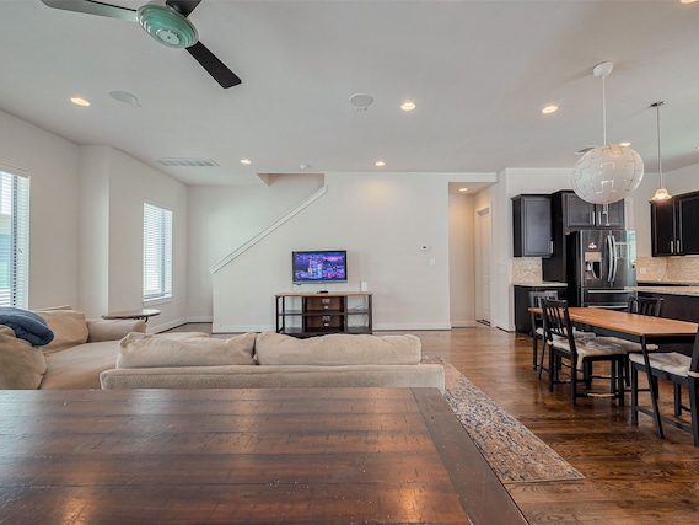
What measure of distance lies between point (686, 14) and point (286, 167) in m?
4.94

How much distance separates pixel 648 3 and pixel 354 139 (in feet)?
9.84

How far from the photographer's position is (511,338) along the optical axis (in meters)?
5.12

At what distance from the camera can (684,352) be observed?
354 centimetres

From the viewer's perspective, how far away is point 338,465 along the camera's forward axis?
28.3 inches

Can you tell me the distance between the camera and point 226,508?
1.92ft

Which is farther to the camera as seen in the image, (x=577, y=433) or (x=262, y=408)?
(x=577, y=433)

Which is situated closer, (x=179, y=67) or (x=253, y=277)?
(x=179, y=67)

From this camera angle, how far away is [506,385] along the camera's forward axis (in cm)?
313

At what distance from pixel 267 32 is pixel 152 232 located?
15.6 ft

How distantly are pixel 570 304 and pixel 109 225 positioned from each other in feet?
23.3

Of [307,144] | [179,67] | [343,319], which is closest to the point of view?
[179,67]

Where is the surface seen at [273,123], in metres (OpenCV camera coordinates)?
(-0.92, -1.68, 3.94)

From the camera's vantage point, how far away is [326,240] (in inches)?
236

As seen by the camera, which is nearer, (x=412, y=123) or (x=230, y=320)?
(x=412, y=123)

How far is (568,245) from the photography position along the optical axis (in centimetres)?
519

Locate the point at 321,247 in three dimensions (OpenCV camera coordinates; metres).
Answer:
(-0.51, -0.27, 6.00)

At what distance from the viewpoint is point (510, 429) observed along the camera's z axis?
7.46ft

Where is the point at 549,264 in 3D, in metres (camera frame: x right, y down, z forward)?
(3.49, 0.04, 5.56)

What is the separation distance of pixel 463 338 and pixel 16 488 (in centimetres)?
523

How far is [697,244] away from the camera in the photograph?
197 inches

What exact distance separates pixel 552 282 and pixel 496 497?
5755 mm

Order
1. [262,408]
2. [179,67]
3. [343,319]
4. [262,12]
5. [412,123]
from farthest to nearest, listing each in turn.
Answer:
[343,319]
[412,123]
[179,67]
[262,12]
[262,408]
